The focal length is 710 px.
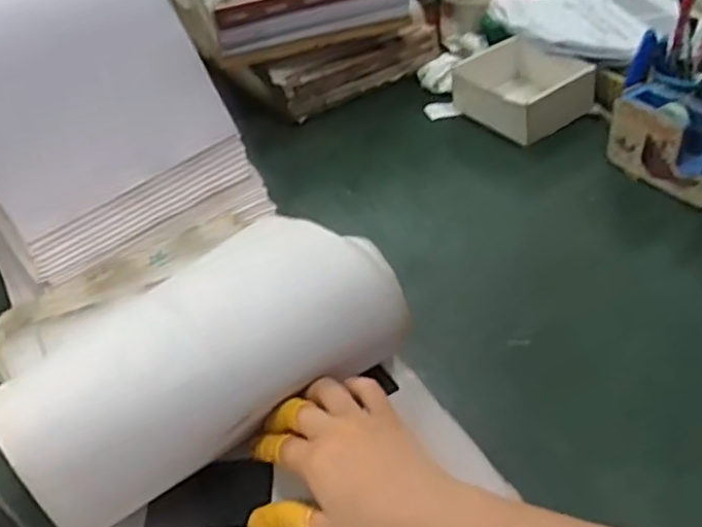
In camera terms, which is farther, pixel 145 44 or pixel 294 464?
pixel 145 44

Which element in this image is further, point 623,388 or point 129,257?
point 129,257

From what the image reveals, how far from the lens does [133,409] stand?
43.0cm

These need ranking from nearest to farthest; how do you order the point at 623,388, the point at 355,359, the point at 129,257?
the point at 355,359 → the point at 623,388 → the point at 129,257

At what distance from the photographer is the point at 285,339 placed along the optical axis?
0.46 metres

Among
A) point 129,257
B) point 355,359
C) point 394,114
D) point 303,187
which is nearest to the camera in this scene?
point 355,359

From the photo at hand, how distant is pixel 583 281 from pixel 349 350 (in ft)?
0.93

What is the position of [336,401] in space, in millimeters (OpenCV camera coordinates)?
(-10, 92, 469)

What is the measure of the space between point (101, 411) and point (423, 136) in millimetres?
583

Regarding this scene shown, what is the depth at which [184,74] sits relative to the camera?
2.501 feet

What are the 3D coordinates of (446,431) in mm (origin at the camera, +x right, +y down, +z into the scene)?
(68, 119, 497)

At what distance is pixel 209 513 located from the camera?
46.7cm

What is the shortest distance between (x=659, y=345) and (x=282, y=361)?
12.86 inches

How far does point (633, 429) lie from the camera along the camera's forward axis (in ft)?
1.81

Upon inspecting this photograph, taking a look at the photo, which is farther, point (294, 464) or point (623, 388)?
point (623, 388)

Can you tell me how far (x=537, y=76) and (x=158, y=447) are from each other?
0.71m

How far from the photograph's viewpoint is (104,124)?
0.76m

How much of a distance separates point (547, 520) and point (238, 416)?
7.92 inches

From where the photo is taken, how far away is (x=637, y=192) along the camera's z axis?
74.7cm

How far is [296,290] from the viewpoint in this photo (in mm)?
466

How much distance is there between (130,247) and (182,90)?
0.18m

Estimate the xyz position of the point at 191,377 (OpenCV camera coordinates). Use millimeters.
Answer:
(-100, 72, 446)

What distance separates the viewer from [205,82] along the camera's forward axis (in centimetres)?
76.7
